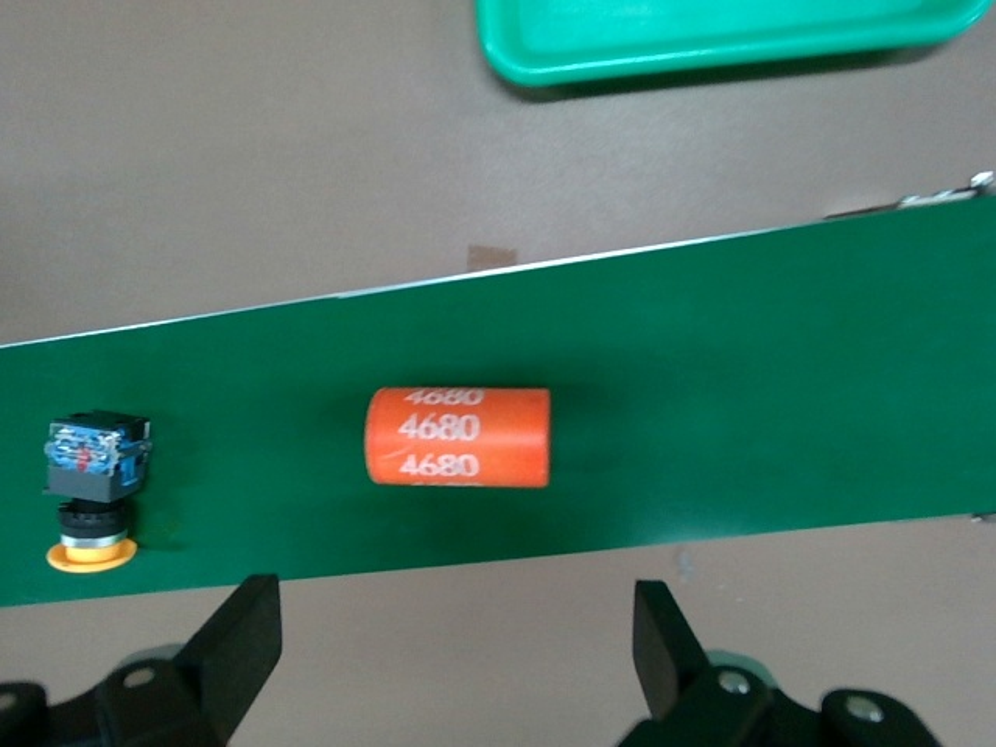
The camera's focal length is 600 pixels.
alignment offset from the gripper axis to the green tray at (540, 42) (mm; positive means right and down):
(34, -222)
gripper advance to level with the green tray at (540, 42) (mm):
191
